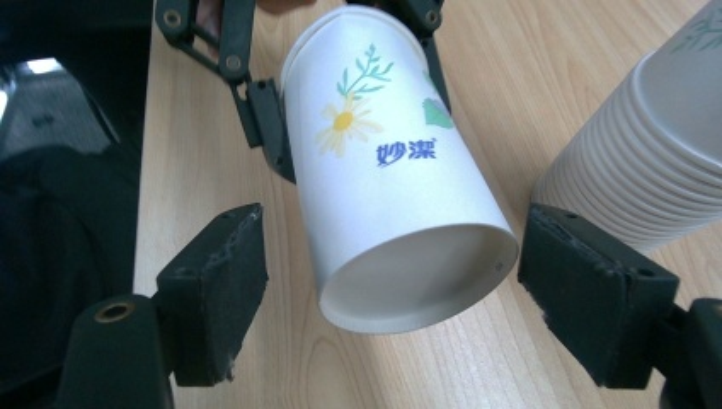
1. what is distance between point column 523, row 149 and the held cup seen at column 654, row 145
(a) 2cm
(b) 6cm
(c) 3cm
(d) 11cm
d
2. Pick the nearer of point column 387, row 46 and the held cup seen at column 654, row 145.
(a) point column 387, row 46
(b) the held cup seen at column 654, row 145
a
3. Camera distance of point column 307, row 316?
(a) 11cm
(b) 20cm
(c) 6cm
b
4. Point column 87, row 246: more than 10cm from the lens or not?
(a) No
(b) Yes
b
